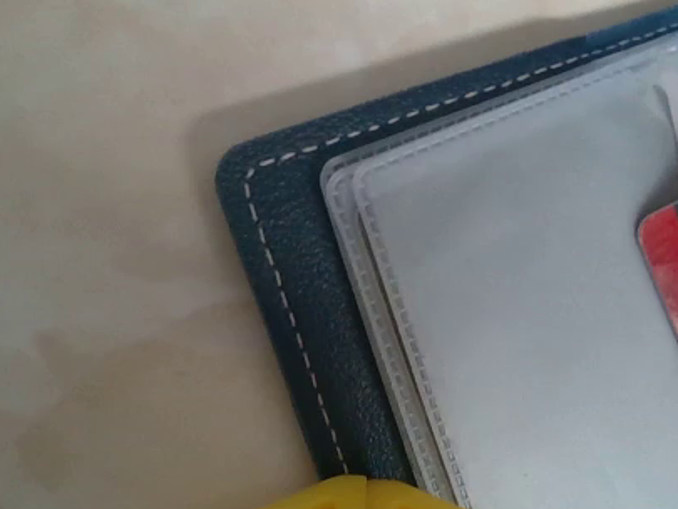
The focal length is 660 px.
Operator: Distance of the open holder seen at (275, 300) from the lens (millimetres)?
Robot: Approximately 88 mm
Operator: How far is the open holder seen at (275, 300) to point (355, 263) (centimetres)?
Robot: Approximately 1.2 cm
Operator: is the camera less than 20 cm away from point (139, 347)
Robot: Yes
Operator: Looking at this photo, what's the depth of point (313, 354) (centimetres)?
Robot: Approximately 8.9 cm
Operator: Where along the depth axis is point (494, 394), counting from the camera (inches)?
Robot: Approximately 3.9 in
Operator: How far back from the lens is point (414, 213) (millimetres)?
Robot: Approximately 92 mm
